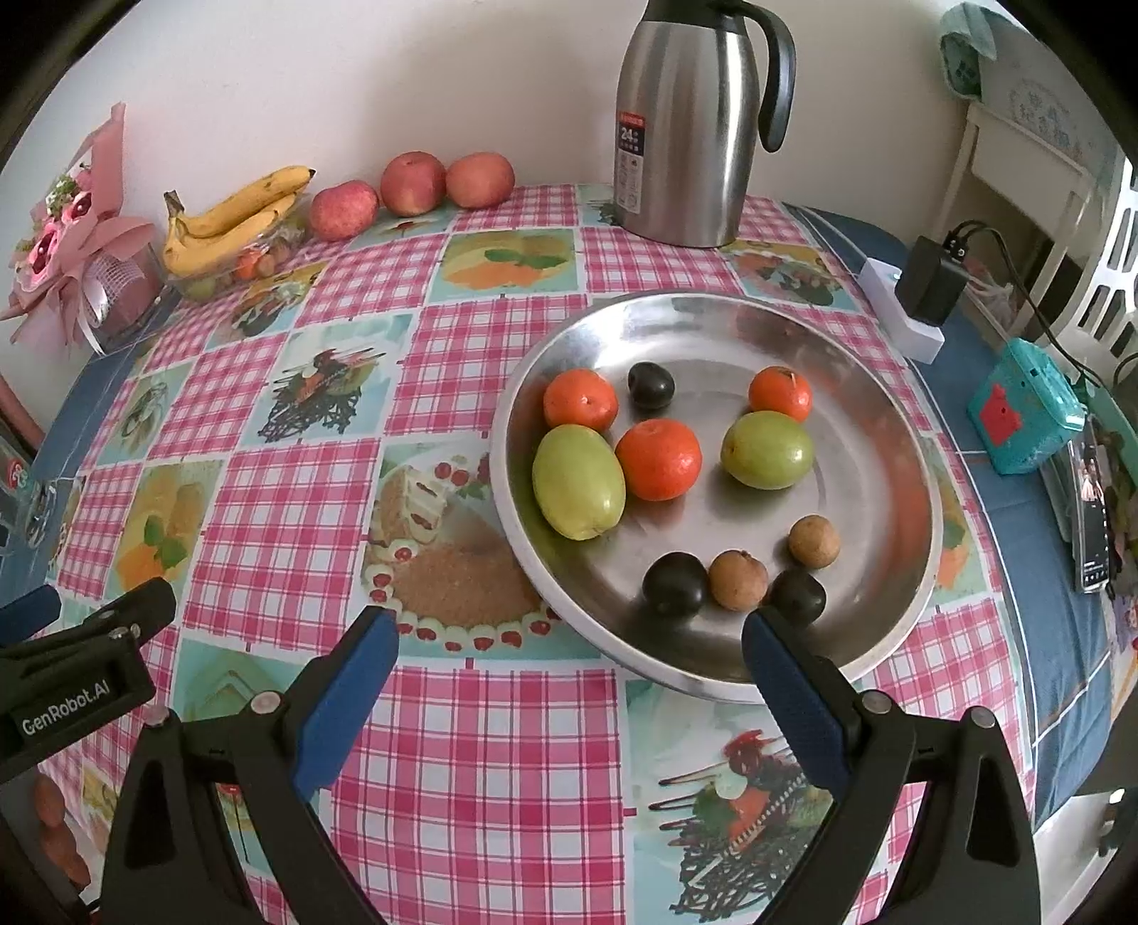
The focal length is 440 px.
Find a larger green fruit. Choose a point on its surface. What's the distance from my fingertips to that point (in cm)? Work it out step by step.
Where the fingertips would meet: at (571, 609), depth ≈ 12.9 cm
Larger green fruit: at (578, 479), depth ≈ 17.6 cm
Ahead = object depth - fingertip depth = 17.6 - 12.9 = 4.7 cm
Right of the fingertips ≈ 0.3 cm
Down from the fingertips ≈ -4.0 cm
Straight-line distance = √(ahead² + right² + down²) = √(4.7² + 0.3² + (-4.0)²) = 6.2 cm
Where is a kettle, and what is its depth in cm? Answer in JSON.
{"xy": [697, 146], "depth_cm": 25.9}
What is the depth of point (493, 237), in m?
0.35
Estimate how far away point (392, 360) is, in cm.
26.8
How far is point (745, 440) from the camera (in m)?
0.19
